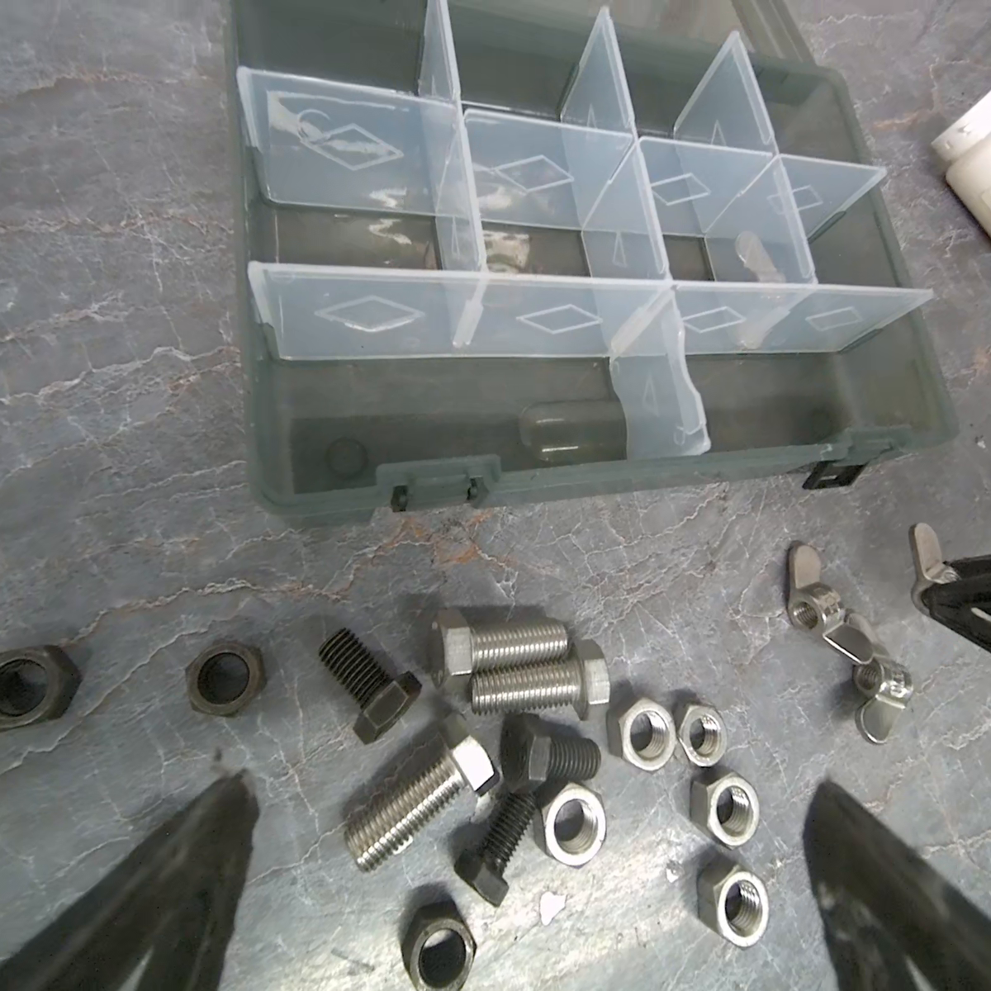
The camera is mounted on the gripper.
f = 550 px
the black nut at x=26, y=683 forward offset from the jaw tips along the gripper's pointing direction: 6.0 centimeters
forward reach from the gripper tips to the black screw at x=385, y=696: 6.7 centimeters
sideways alignment to the black screw at x=385, y=696: 4.3 centimeters to the left
the black nut at x=26, y=683 L/R of the gripper: left
